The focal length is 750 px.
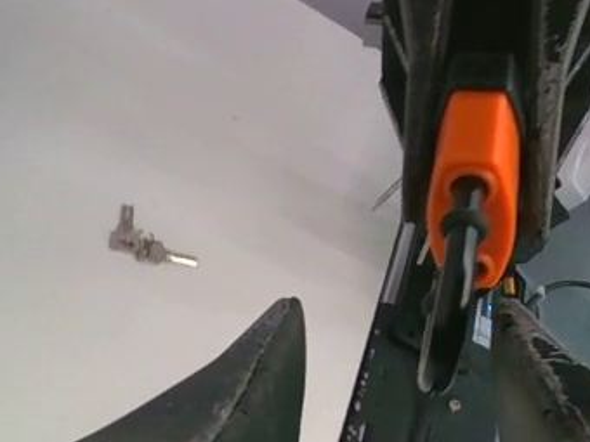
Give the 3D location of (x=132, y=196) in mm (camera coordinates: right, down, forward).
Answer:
(-115, -17, 563)

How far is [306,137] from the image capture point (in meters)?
0.679

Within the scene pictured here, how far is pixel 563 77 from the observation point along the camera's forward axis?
0.597 feet

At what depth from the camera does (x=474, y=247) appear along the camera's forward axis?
0.482ft

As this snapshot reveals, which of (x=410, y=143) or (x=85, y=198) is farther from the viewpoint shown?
(x=85, y=198)

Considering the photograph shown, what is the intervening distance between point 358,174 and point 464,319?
0.539m

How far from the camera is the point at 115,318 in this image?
19.83 inches

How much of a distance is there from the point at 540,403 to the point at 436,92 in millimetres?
114

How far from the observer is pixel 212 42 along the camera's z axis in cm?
70.0

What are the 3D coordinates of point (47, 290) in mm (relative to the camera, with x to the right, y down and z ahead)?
(-153, 44, 496)

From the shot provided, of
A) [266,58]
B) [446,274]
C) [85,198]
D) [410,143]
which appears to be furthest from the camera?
[266,58]

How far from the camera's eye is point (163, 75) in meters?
0.649

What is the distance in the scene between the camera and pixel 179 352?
0.506 m

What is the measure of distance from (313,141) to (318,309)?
6.94 inches

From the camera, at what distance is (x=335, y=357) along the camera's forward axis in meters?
0.552

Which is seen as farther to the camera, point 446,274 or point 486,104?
point 486,104

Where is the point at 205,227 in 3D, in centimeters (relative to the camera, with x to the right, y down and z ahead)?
(-6.4, 0.5, 57.5)

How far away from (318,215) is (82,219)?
187 mm

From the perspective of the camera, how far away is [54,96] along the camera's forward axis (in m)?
0.590

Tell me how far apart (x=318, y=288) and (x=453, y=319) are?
442 millimetres

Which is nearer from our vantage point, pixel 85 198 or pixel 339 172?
pixel 85 198

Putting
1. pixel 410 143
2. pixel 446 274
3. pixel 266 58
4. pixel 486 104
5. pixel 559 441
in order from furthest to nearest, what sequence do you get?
pixel 266 58
pixel 410 143
pixel 486 104
pixel 446 274
pixel 559 441
